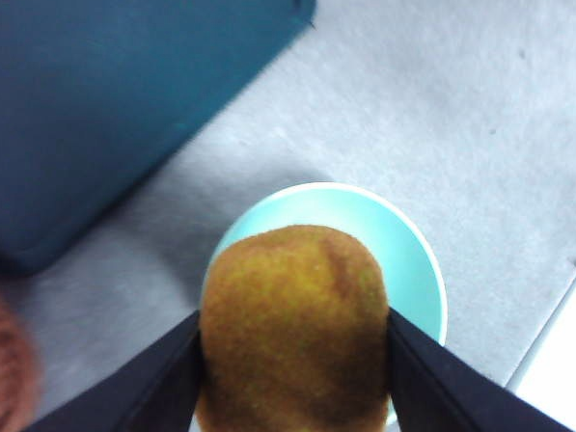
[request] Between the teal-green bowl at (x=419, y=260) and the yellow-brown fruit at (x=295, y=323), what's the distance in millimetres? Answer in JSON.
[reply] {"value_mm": 146}
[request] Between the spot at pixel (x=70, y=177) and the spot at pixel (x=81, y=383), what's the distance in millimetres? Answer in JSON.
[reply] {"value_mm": 113}
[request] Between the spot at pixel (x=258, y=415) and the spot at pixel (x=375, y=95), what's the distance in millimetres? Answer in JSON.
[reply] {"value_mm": 248}
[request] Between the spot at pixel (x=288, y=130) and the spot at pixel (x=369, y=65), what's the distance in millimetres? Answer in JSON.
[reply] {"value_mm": 80}
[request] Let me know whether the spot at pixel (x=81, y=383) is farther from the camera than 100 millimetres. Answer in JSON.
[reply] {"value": true}
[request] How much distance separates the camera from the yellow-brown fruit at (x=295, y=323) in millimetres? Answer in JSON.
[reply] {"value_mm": 104}
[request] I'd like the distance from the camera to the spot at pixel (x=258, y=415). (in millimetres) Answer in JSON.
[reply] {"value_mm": 107}
